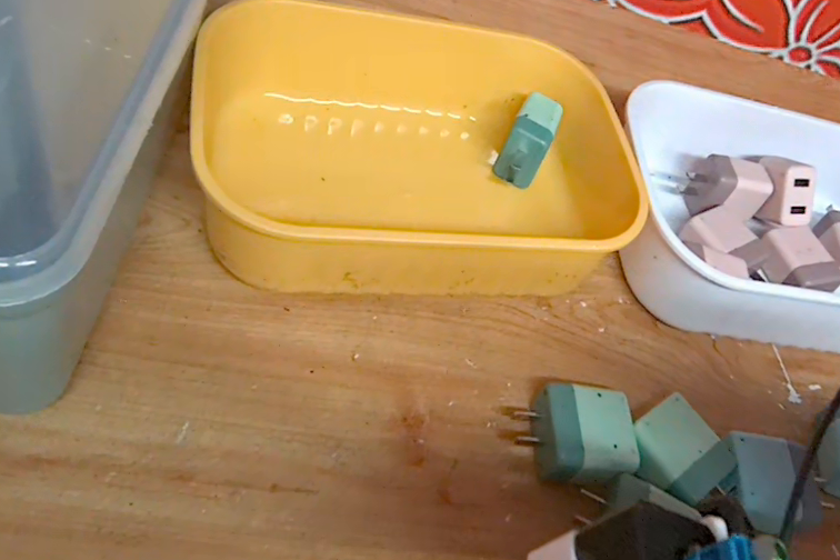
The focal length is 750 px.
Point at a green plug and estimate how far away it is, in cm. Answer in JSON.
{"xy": [533, 128], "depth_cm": 46.3}
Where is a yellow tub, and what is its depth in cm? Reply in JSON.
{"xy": [349, 109], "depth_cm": 47.6}
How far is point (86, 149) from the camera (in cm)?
23.9
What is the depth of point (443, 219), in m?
0.446
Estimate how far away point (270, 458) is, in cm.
33.0
